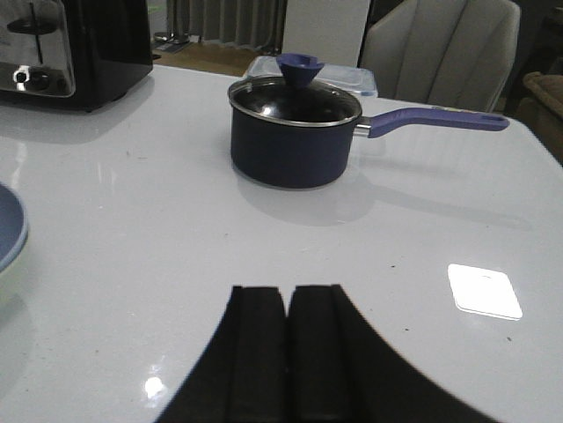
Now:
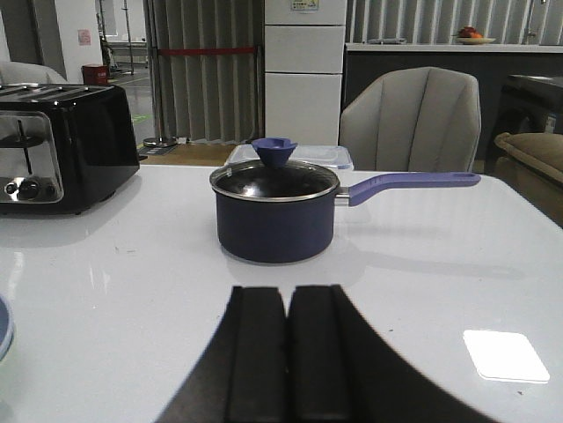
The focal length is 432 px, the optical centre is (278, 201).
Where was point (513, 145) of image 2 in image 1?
[541, 87]
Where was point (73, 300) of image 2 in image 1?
[84, 200]
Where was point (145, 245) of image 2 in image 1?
[157, 153]
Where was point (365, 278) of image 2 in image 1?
[374, 212]
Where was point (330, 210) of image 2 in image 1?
[348, 140]
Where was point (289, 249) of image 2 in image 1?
[302, 175]
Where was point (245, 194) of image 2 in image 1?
[264, 113]
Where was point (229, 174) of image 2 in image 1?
[248, 88]
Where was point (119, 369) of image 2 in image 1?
[129, 274]
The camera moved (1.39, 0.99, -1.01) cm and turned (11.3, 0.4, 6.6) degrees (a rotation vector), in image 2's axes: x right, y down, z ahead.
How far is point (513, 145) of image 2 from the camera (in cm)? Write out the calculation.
Match in image 1: (541, 87)
Lens distortion: small
Without the rotation = (541, 87) rotated by (-11.3, -0.4, -6.6) degrees = (518, 147)
Shift in x = 518 − 513 = 5 px, too small to triangulate
Estimated depth ≈ 168.2 cm
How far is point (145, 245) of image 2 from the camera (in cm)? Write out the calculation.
Match in image 1: (157, 153)
Lens distortion: small
Without the rotation = (157, 153) rotated by (-11.3, -0.4, -6.6) degrees = (154, 253)
Shift in x = 154 − 145 = 9 px, too small to triangulate
Estimated depth ≈ 59.2 cm
